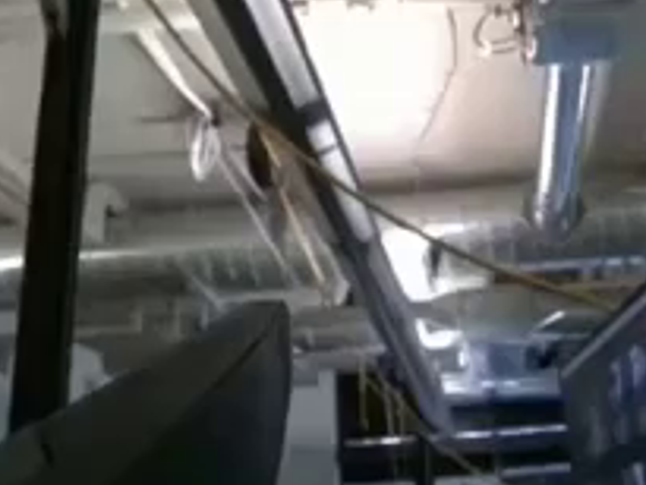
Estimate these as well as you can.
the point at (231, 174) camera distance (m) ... 3.60
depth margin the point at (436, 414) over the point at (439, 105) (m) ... 1.31
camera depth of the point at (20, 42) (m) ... 3.04
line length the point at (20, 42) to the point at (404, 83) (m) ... 1.13
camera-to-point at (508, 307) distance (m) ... 4.51
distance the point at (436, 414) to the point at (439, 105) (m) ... 1.80
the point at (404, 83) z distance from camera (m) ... 3.20
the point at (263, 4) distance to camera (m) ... 1.93
